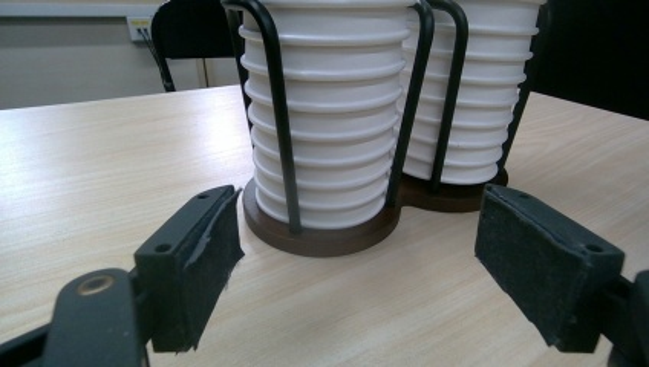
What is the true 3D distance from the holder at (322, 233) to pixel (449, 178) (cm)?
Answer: 9.9
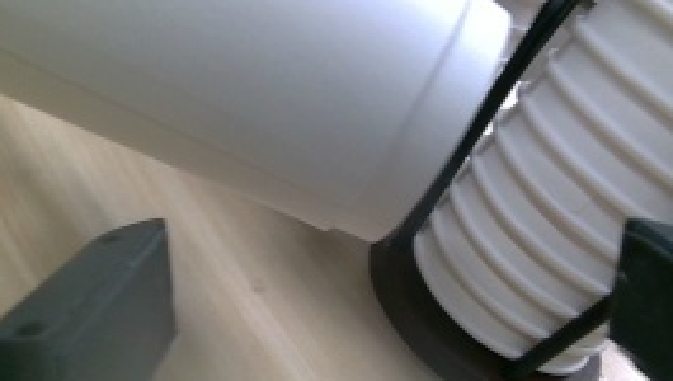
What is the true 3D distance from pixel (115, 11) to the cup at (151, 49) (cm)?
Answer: 0.7
